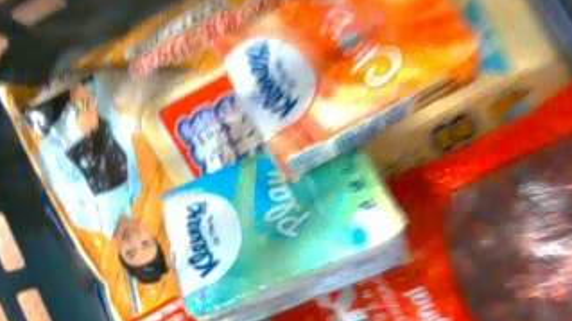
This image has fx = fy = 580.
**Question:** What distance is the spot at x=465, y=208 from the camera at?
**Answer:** 21.4 cm

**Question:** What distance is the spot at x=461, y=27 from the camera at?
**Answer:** 18.6 cm

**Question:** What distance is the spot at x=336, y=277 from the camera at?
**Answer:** 19.0 cm

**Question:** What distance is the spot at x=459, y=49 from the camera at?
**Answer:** 18.3 cm

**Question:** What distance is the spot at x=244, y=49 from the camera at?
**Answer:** 19.7 cm

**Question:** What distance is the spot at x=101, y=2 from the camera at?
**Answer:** 25.4 cm

